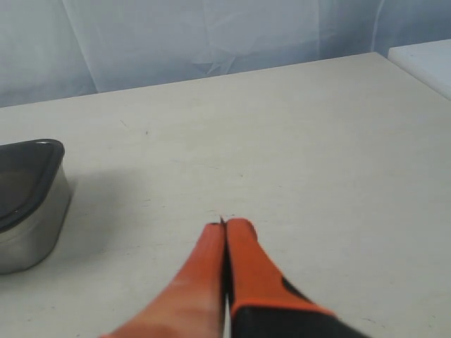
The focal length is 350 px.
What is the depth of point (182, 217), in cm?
37.2
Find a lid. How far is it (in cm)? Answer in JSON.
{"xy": [25, 177], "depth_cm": 33.9}
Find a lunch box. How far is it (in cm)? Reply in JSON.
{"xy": [29, 224], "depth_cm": 30.8}
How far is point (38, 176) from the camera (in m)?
0.34
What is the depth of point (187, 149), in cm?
47.7
